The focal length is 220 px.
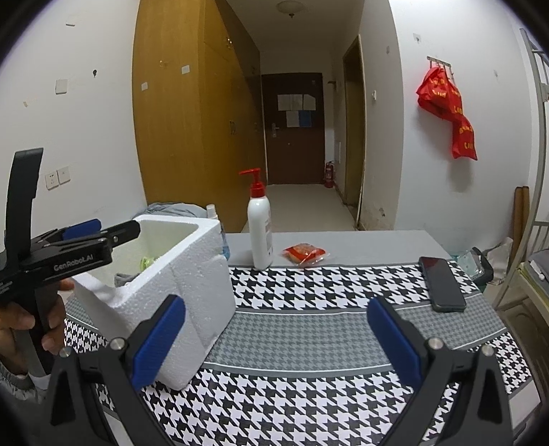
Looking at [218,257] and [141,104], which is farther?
[141,104]

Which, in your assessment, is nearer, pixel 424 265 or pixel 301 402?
pixel 301 402

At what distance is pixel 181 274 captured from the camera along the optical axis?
0.209 meters

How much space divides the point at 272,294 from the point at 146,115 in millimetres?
1591

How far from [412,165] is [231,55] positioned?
192.2 cm

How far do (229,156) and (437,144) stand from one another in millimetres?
1688

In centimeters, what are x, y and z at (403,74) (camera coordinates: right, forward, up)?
(75.8, 91.5, 89.5)

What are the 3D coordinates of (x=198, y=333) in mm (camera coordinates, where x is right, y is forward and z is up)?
(-94, 236, -135)

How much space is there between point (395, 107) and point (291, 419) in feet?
5.128

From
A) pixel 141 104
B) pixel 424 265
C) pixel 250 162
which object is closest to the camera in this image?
pixel 424 265

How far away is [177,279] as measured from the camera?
20.2 centimetres

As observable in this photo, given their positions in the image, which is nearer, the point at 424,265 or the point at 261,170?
the point at 424,265

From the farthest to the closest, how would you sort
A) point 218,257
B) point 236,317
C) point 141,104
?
1. point 141,104
2. point 236,317
3. point 218,257

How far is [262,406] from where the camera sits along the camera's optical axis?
18.7 cm

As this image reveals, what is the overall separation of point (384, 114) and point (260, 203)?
1455mm

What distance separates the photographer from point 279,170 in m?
3.895

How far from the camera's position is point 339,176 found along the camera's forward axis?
10.406 feet

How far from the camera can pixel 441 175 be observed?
1118 mm

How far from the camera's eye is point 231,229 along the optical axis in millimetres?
1996

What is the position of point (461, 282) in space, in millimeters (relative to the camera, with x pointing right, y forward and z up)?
(398, 328, -121)

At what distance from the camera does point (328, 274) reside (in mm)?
413

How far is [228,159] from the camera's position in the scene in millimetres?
1901

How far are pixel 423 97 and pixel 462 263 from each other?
1.198 meters
